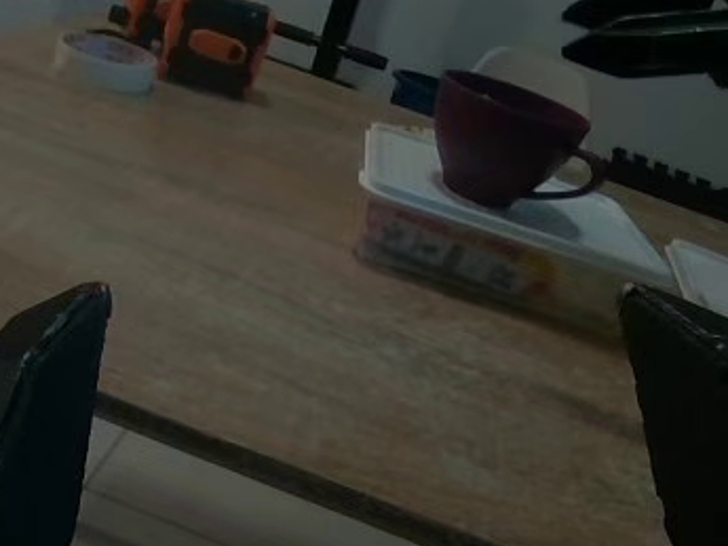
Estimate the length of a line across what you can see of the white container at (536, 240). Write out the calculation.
Physical size ~ 19.0 cm
Edge pixels: (362, 185), (673, 284)
Apparent size = sqrt((673 - 362)**2 + (284 - 185)**2) = 326 px
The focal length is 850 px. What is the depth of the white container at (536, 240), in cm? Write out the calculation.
Depth = focal length * physical size / apparent size = 850 * 19.0 / 326 = 49.5 cm
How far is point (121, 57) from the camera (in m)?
0.690
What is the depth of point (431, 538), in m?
0.311
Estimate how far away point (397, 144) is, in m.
0.571
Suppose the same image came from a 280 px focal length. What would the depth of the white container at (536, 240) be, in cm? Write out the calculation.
Depth = focal length * physical size / apparent size = 280 * 19.0 / 326 = 16.3 cm
